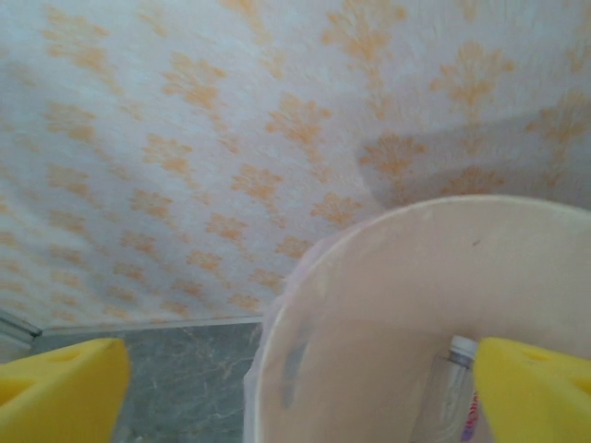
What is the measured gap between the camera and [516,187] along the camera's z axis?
35.5 centimetres

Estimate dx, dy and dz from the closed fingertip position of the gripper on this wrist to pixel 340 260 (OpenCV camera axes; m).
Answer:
(0.031, -0.003, 0.181)

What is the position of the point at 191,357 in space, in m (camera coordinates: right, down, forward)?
(-0.184, 0.239, 0.616)

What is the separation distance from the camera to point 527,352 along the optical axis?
0.268ft

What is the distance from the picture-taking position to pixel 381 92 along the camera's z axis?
29.2 centimetres

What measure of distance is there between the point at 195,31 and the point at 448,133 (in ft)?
0.733

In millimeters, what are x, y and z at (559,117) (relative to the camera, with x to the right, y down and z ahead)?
(213, -83, 292)

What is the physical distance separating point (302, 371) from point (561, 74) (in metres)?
0.293

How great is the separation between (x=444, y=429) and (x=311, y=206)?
0.907 feet

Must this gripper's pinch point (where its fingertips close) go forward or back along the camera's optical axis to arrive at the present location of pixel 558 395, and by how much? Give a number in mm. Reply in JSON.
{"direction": "back", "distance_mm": 28}

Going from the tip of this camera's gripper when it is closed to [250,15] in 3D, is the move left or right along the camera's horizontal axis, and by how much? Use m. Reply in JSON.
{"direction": "left", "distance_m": 0.035}

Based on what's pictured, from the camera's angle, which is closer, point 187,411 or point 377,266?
point 377,266

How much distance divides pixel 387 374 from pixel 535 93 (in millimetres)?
285

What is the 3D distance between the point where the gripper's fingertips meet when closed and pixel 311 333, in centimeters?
18.9

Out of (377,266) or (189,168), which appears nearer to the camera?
(377,266)

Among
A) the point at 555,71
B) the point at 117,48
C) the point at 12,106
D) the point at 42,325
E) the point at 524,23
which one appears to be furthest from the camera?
the point at 42,325

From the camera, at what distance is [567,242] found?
0.784 ft

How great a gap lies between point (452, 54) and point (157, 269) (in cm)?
48.3

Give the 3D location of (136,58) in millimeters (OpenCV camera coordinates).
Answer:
(-132, -130, 290)

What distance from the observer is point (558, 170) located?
333 mm

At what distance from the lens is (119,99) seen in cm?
32.2

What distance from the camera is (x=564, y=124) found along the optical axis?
296 mm

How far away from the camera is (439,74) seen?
275mm

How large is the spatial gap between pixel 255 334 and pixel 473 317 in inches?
14.33

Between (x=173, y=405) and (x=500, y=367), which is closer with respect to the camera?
(x=500, y=367)

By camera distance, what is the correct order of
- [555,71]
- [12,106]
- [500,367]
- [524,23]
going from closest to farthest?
[500,367] → [524,23] → [555,71] → [12,106]

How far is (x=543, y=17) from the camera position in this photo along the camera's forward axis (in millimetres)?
238
